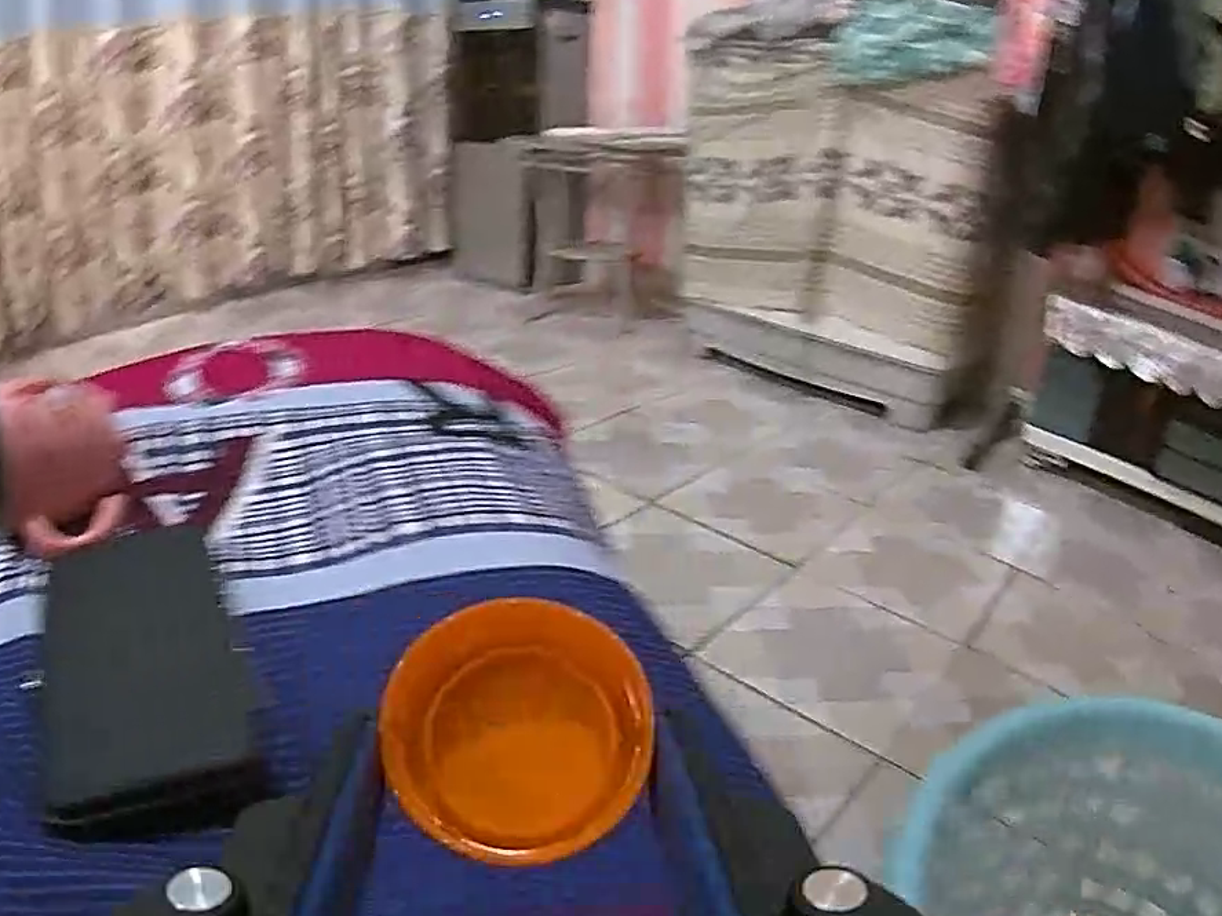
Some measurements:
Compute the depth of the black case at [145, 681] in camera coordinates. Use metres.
0.27 m.

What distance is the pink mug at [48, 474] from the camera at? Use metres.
0.36 m.

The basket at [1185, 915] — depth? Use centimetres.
27 cm.

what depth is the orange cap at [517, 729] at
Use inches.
5 in.

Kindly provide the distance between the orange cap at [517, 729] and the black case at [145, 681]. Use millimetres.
196 mm.

